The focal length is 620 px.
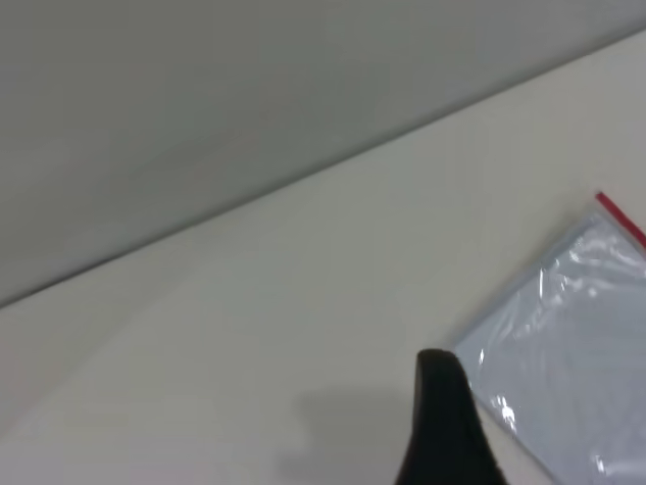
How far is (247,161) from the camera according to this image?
0.634 meters

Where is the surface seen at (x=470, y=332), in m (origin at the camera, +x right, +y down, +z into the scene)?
(0.148, 0.090, 0.622)

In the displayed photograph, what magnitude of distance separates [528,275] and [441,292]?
0.089 metres

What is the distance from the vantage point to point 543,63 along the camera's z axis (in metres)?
0.704

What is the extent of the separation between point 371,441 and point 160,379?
223 mm

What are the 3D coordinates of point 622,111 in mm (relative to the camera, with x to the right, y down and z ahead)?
(322, -141, 677)

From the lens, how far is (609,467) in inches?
22.73

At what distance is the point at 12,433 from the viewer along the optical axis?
0.644 metres

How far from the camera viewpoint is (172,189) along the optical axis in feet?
2.044

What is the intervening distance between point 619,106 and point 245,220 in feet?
1.391

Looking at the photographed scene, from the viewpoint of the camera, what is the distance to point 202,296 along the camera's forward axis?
2.185ft

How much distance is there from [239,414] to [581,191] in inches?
16.55

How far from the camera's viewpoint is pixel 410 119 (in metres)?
0.698

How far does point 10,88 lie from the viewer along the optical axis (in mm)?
414

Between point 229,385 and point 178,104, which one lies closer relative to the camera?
point 178,104

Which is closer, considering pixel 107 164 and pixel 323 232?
pixel 107 164

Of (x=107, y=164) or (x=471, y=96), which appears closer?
(x=107, y=164)

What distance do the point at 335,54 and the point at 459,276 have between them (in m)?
0.260

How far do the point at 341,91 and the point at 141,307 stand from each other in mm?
309

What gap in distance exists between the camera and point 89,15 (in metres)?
0.388

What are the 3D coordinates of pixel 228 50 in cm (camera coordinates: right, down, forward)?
(-7.0, -14.2, 46.7)
